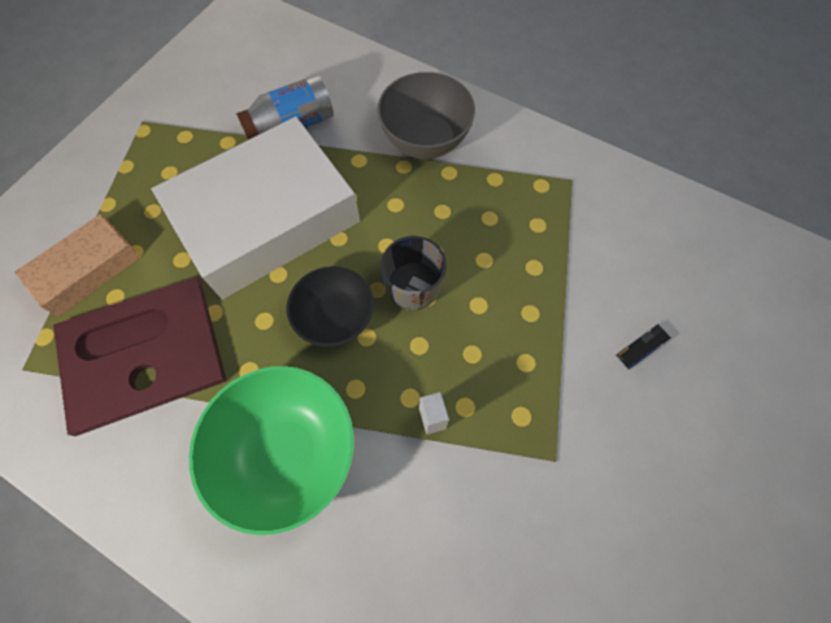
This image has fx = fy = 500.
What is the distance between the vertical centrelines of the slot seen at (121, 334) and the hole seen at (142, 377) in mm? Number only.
51
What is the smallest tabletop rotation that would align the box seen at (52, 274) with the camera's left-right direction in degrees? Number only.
45
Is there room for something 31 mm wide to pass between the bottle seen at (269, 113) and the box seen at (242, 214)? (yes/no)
No
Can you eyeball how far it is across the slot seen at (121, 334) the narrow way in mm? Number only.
33
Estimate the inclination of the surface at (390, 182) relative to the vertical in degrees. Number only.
90
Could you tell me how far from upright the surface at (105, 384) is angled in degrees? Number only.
90
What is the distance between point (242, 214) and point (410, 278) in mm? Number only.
176
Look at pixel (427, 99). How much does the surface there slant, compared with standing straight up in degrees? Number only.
30
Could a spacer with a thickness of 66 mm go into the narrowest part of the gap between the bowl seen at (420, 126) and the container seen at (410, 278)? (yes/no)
Yes
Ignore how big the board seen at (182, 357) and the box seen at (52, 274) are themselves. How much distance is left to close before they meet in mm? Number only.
14
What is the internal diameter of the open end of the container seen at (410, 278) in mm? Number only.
57
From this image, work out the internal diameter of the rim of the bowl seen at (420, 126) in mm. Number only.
101
